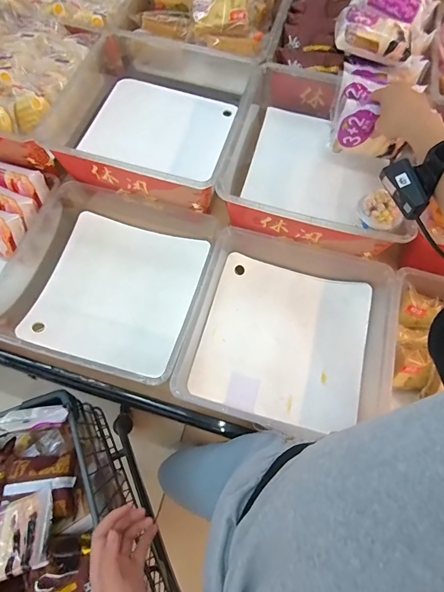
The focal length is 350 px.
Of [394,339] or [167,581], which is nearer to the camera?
[394,339]

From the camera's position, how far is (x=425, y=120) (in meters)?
0.442

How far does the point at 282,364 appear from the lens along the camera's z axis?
582 mm

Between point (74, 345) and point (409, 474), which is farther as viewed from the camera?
point (74, 345)

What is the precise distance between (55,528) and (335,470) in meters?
0.518

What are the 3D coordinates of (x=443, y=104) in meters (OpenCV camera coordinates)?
(0.393, -0.339, 0.613)

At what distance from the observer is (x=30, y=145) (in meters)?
0.579

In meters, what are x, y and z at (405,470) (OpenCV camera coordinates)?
(0.097, 0.092, 0.182)

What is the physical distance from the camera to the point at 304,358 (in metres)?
0.582

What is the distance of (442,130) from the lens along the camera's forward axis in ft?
1.426

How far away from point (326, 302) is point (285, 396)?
0.178m

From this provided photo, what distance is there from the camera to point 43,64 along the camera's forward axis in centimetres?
61.9

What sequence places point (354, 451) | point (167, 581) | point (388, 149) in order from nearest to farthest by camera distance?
point (354, 451)
point (388, 149)
point (167, 581)

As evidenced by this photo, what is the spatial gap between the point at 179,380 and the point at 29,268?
363 millimetres

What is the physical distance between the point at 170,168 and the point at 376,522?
62.3 cm

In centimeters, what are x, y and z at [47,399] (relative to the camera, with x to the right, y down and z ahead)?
(-31.2, 18.5, 61.7)

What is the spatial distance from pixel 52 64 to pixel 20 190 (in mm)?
234

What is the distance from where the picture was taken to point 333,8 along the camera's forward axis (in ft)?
2.211

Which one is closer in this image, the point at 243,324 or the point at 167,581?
the point at 243,324

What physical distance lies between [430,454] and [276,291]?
451mm

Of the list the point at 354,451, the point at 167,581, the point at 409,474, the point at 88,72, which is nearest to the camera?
the point at 409,474

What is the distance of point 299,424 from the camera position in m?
0.547

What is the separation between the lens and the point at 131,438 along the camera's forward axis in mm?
1155
